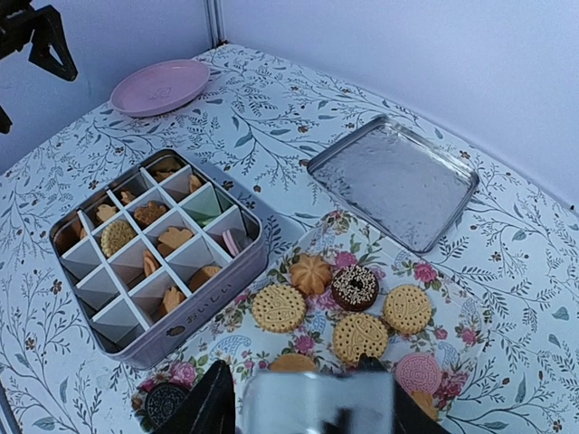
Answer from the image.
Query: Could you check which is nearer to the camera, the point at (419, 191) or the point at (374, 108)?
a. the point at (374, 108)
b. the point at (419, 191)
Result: b.
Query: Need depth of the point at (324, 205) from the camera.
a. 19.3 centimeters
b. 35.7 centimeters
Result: b.
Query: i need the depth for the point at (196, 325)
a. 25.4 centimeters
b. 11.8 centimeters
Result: a.
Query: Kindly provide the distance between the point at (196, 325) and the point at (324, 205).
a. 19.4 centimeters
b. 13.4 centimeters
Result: a.
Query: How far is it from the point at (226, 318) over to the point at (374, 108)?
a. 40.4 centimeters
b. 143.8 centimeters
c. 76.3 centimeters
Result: a.
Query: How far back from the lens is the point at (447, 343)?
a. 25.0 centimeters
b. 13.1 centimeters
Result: a.
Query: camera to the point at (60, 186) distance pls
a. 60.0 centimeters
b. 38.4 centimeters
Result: b.
